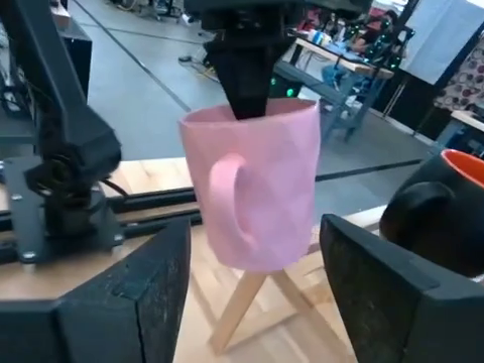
**If I push the handle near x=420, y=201 from its right side, will it move away from the centre or toward the centre of the photo?**
toward the centre

**If this photo were rotated 180 degrees, would the round black ceramic mug end up right of centre?**
no

**Which direction, left or right, would you tug the round black ceramic mug to get it farther from the middle of the image?**
right

**The handle sits toward which compass direction, west or east, if this photo was taken with the camera level and looking south?**
west

